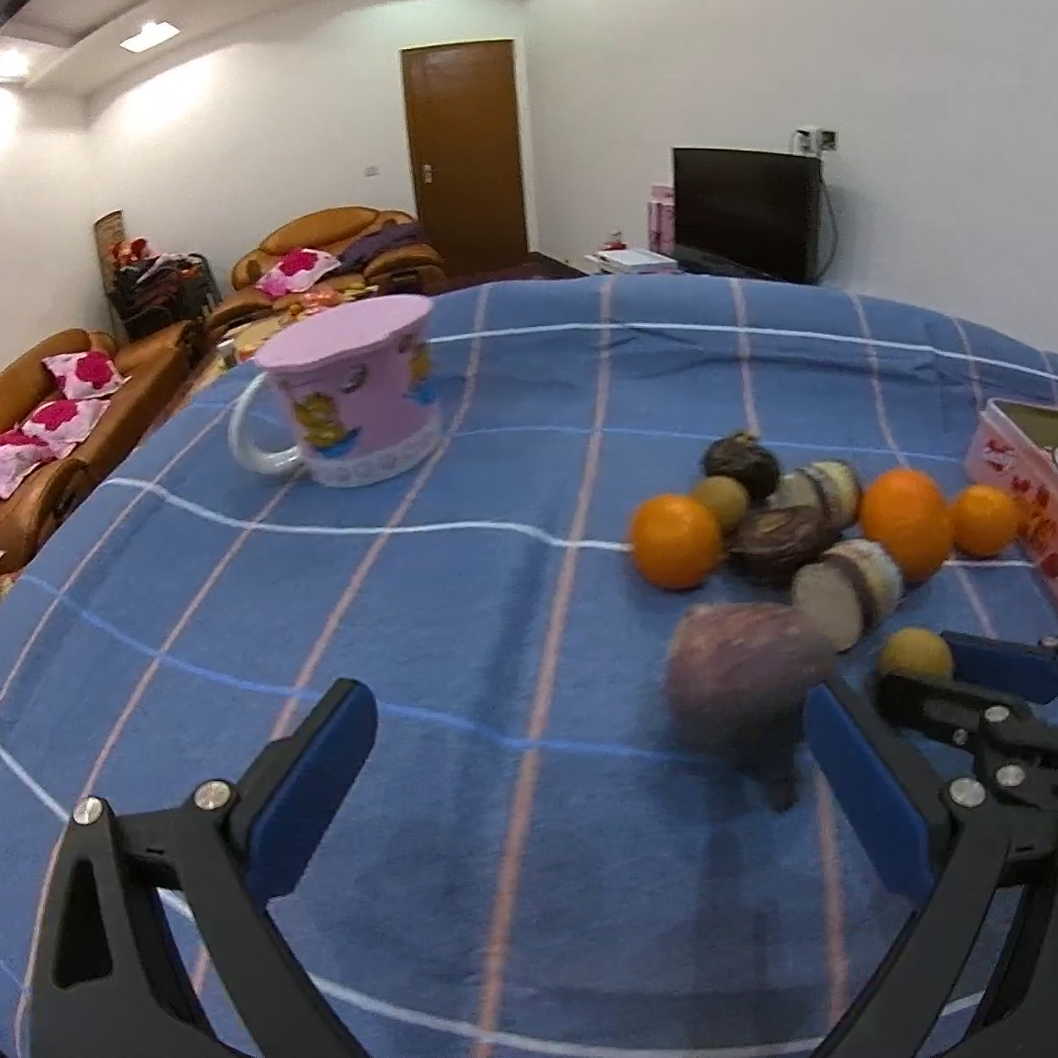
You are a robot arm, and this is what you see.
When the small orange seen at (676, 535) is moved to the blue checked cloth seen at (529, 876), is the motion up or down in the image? down
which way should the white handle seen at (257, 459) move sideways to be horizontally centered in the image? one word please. right
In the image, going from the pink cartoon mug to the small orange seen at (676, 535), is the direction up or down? down
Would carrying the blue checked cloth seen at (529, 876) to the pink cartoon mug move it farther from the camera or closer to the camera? farther
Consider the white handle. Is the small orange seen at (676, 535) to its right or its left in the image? right
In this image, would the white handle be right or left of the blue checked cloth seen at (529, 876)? left
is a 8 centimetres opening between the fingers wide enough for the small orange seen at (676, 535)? Yes.
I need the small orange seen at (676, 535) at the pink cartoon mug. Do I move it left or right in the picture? left
